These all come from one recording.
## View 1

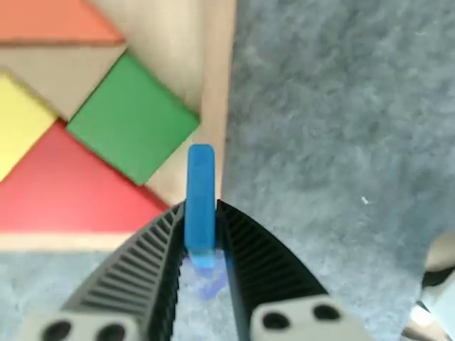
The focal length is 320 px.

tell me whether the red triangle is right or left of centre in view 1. left
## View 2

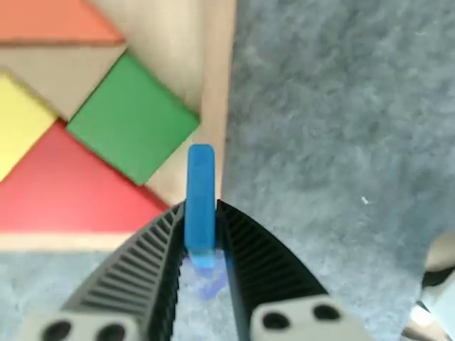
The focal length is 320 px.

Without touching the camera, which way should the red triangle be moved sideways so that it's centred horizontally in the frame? right
